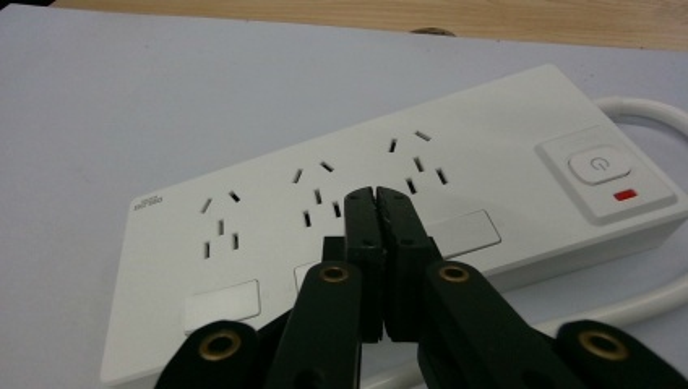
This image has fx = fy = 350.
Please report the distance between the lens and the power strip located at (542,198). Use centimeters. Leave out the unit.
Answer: 12.6
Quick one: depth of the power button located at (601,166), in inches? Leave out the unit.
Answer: 4.9
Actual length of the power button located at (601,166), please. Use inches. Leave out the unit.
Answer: 0.8
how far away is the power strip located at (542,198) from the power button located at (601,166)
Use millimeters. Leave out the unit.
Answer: 23
